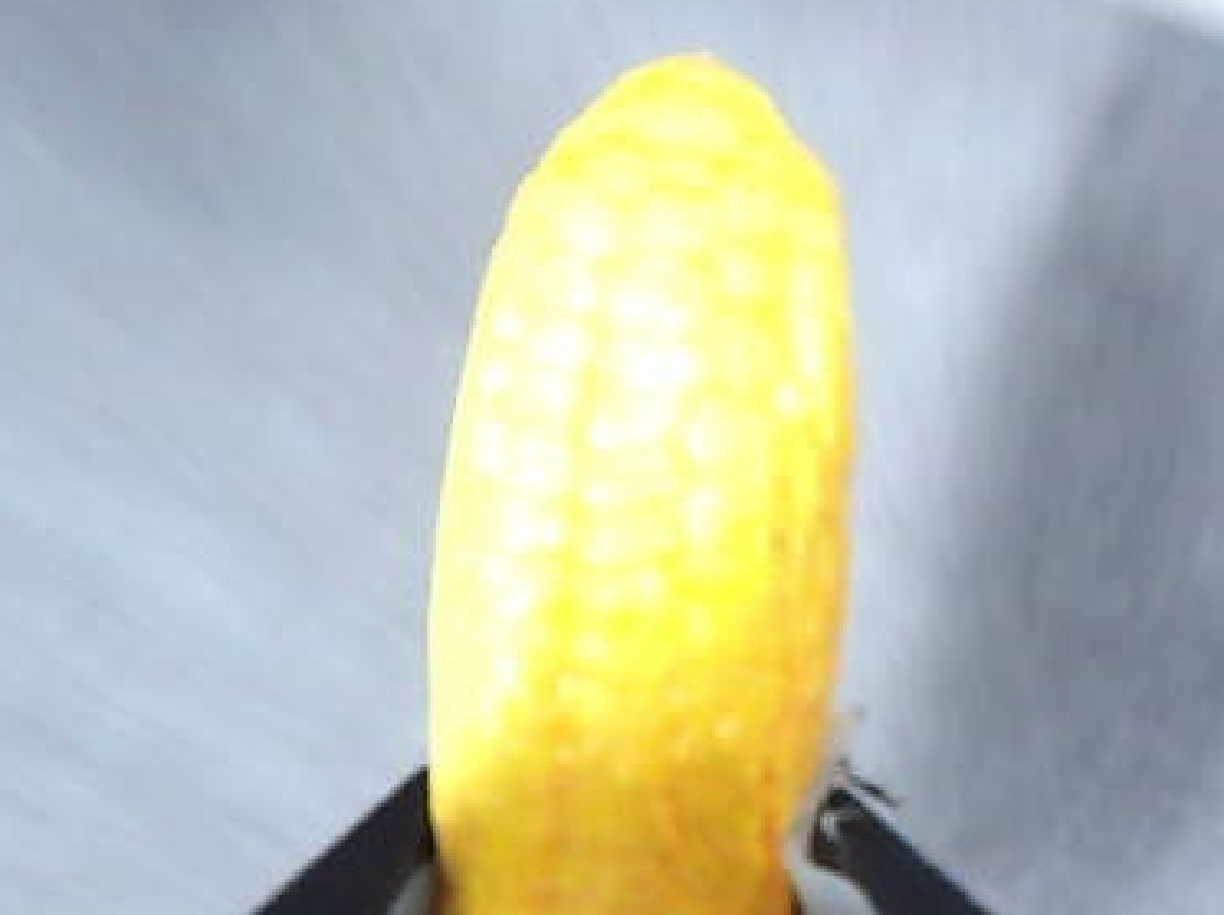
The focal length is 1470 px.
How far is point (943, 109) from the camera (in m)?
0.26
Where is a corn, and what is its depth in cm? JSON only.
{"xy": [638, 595], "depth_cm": 10.4}
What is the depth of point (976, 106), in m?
0.26
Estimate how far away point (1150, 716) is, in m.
0.24
